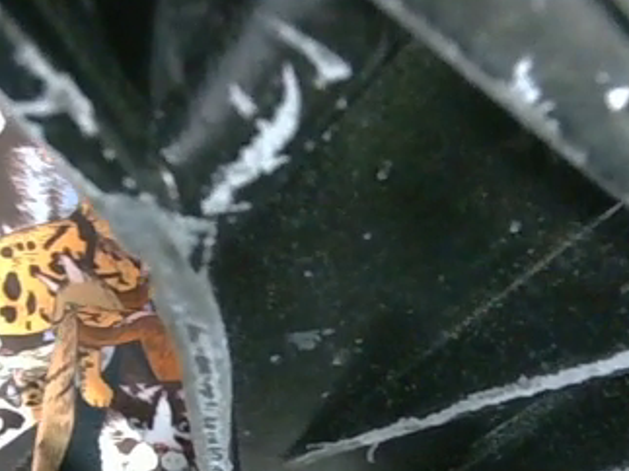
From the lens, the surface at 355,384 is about 74 mm away.
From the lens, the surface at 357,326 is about 68 mm away.
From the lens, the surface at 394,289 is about 65 mm away.
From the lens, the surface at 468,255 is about 63 mm away.
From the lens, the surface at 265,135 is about 44 mm away.
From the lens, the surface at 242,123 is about 44 mm away.
